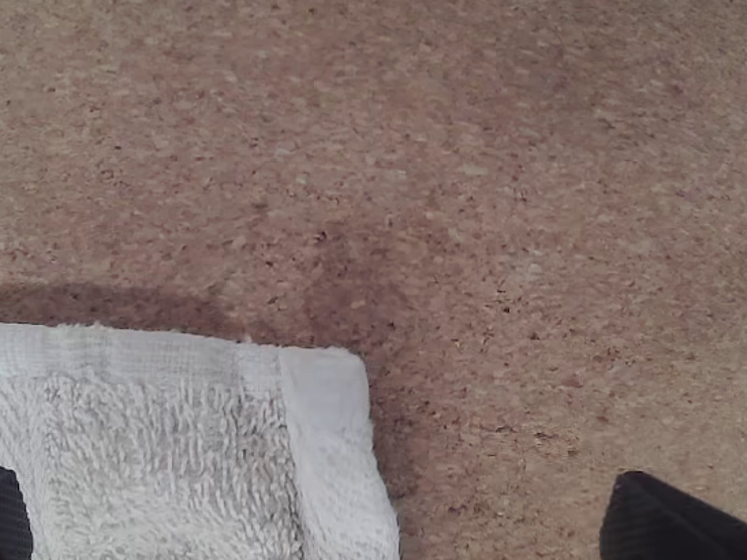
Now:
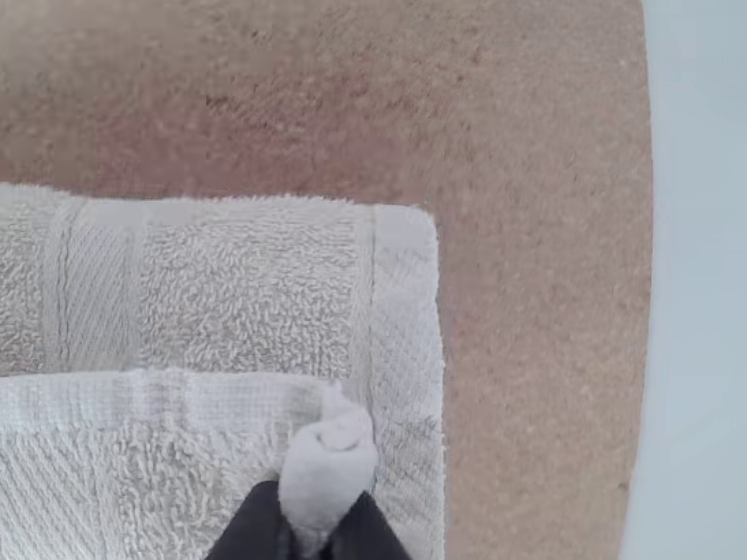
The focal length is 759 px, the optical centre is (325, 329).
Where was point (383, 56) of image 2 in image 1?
[440, 435]
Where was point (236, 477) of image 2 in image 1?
moved
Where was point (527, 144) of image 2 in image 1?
hidden
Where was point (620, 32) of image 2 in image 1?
out of view
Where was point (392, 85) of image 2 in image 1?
[452, 485]
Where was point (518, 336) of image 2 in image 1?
out of view
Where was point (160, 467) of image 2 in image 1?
moved
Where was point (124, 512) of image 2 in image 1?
moved
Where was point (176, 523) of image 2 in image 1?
moved
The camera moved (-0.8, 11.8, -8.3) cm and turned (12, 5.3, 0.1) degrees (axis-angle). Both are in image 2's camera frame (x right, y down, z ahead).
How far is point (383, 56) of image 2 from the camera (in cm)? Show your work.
Same point in image 1: (440, 435)
Lens distortion: too large to triangulate
Depth by eye ≈ 19.9 cm
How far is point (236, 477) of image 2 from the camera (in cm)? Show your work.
Same point in image 1: it moved, so can't triangulate
Depth by eye ≈ 9.7 cm
